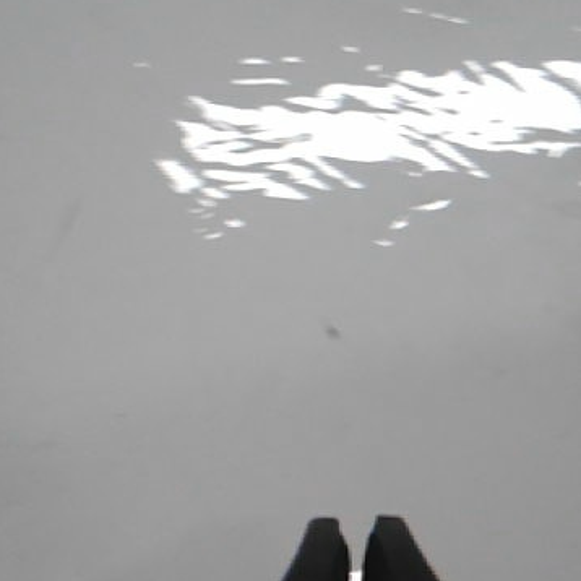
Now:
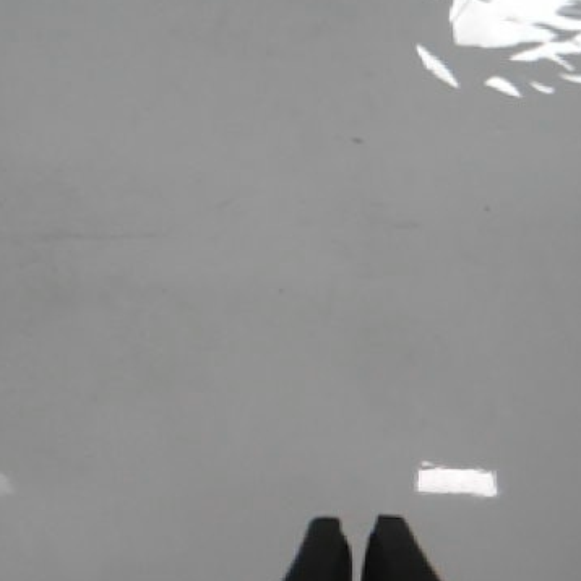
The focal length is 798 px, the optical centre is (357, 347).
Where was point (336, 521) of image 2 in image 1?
on the gripper
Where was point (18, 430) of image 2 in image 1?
out of view
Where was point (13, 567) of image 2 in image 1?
out of view
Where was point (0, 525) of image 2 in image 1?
out of view
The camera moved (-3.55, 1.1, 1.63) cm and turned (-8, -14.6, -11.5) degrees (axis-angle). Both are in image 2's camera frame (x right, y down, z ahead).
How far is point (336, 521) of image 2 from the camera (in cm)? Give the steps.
Same point in image 1: it moves with the camera, so can't triangulate
Depth: about 10.9 cm
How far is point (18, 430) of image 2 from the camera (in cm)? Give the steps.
Same point in image 1: out of view, so can't triangulate
Depth: about 16.9 cm
